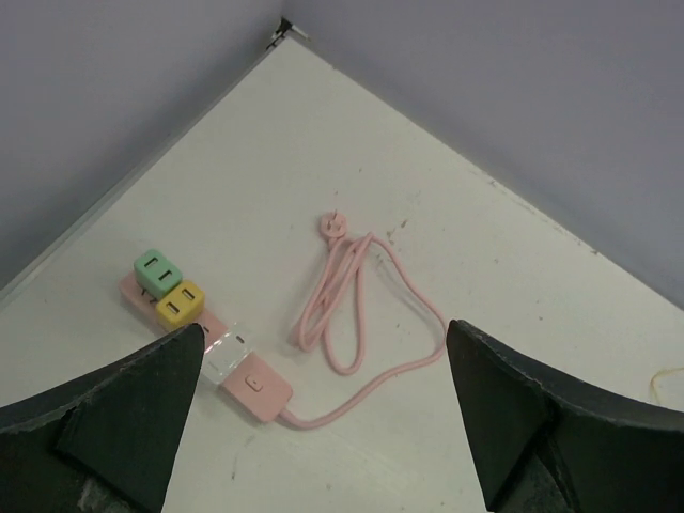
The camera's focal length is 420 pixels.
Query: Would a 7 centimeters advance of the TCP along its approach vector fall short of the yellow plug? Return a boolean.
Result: True
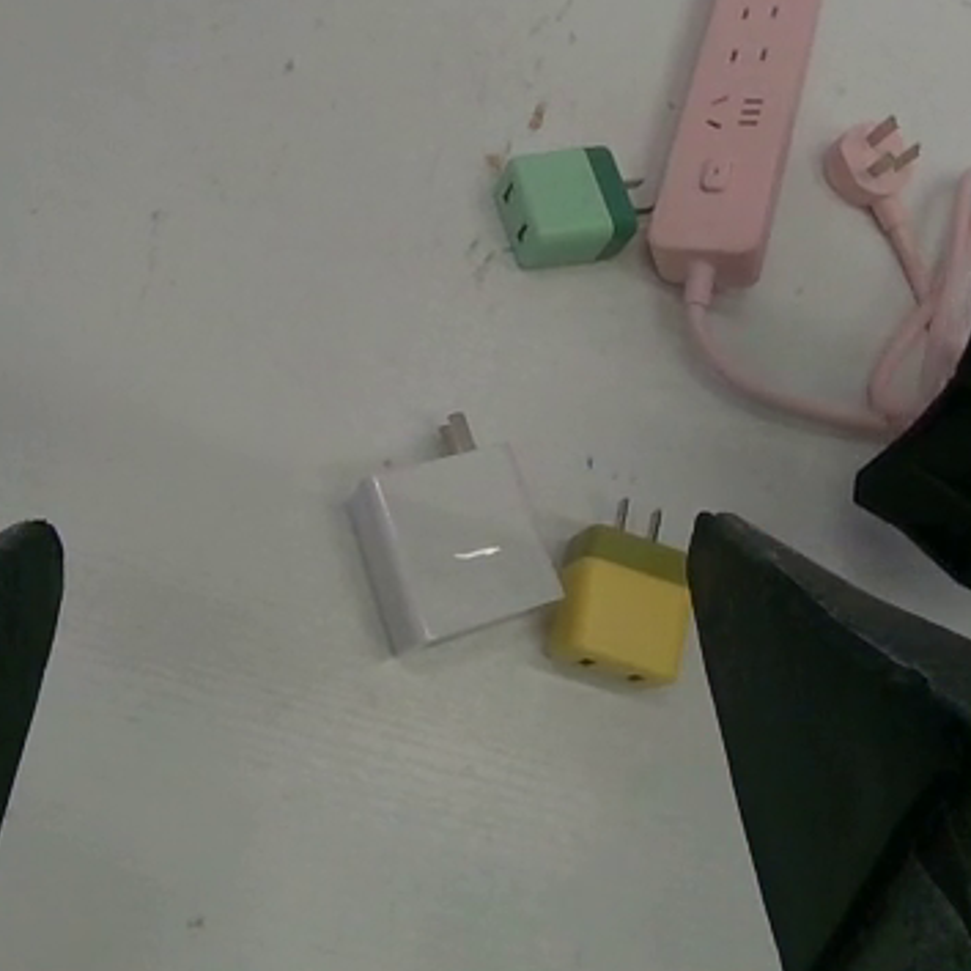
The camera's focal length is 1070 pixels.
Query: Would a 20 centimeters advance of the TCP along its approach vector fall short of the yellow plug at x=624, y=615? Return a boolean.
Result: False
